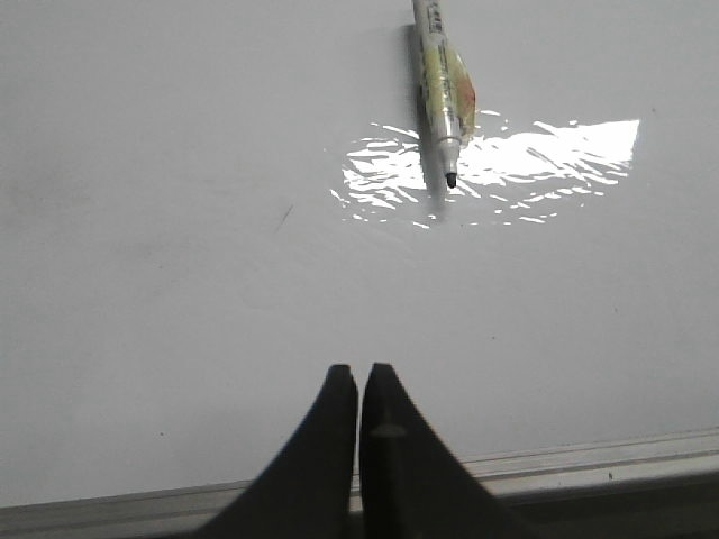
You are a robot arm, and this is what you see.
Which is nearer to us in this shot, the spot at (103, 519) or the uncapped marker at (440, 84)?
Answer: The spot at (103, 519)
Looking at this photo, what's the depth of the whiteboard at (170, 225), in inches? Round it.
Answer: 11 in
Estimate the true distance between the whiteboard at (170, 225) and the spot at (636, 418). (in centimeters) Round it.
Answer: 24 cm
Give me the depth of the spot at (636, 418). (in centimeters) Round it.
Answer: 24 cm
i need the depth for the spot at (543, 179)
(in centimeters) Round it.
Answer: 29 cm
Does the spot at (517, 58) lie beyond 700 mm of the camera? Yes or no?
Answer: No
